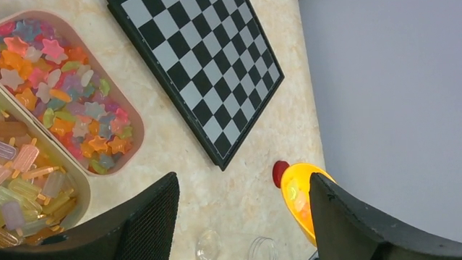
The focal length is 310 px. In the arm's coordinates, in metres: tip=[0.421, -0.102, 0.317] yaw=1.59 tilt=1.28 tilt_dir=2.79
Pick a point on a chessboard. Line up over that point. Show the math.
Chessboard: pixel (182, 12)
Spot straight below the gripper: (39, 197)
Offset right in the image ≈ 0.162 m
Offset up in the image ≈ 0.301 m
Image right, in the arm's axes = (cos(yaw), sin(yaw)) = (cos(1.59), sin(1.59)) = (-0.019, 1.000)
Image up, in the arm's axes = (-sin(yaw), cos(yaw)) = (-1.000, -0.019)
Move = offset right × image right + offset up × image up = 0.162 × (-0.019, 1.000) + 0.301 × (-1.000, -0.019) = (-0.304, 0.156) m
Goal = tip + move = (0.421, -0.102) + (-0.304, 0.156) = (0.117, 0.054) m
Length of the move = √((-0.304)² + 0.156²) = 0.342 m
Lined up already (within 0.02 m)? 0.342 ≥ 0.02, so no
